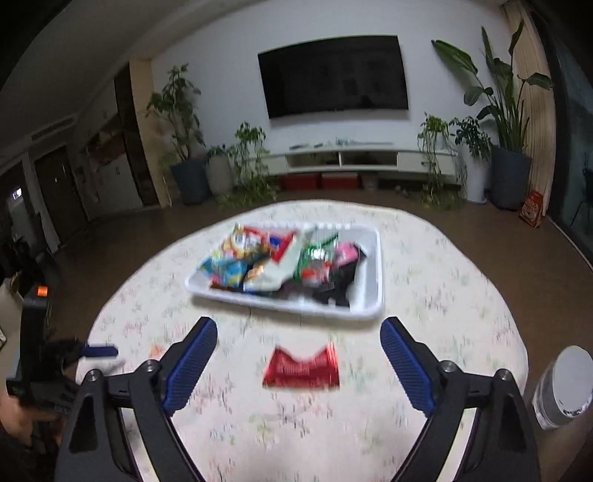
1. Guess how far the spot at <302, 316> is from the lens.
27.2 cm
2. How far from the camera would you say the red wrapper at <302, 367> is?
19.5 cm
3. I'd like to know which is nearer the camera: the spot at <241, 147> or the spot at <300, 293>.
the spot at <300, 293>
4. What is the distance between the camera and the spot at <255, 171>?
197.7 cm
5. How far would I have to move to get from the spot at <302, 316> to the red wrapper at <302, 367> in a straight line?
8.2 cm
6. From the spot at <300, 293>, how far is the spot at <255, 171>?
192.0 cm
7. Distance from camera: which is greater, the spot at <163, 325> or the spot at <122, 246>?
the spot at <122, 246>
